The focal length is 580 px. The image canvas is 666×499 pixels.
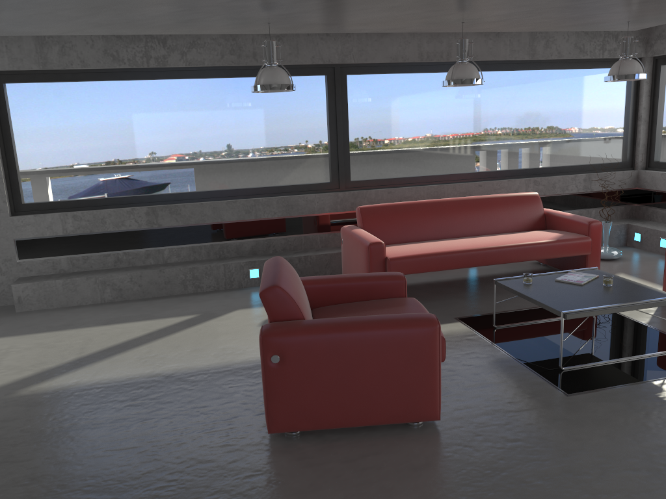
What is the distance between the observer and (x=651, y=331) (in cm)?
474

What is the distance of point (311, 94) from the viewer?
22.3ft

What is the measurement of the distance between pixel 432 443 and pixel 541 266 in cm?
426

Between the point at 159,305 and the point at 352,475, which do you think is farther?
the point at 159,305

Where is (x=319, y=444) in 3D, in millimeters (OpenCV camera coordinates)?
(-76, 1112, 3281)

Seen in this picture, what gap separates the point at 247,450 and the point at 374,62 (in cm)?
493

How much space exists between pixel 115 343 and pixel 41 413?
1.24 m

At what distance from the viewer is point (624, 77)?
5.69 m

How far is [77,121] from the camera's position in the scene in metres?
6.24

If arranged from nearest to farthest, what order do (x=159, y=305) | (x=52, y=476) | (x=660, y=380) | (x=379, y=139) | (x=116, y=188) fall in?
1. (x=52, y=476)
2. (x=660, y=380)
3. (x=159, y=305)
4. (x=116, y=188)
5. (x=379, y=139)

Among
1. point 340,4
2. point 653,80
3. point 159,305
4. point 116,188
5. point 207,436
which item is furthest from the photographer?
point 653,80

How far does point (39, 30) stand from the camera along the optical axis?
4778 mm

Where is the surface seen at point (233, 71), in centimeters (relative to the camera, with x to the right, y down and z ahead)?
(-112, -200, 649)

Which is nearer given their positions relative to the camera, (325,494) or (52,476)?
(325,494)

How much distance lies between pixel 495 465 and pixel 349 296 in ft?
5.31

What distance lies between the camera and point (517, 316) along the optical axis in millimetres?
5244

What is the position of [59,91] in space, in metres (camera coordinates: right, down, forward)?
(-2.91, -1.68, 6.15)

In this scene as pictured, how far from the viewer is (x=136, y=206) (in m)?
6.49

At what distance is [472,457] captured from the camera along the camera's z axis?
10.2 feet

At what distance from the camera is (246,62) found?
641 cm

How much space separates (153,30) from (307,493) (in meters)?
4.03

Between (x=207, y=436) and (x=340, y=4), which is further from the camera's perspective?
(x=340, y=4)

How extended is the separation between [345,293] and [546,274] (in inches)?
75.5
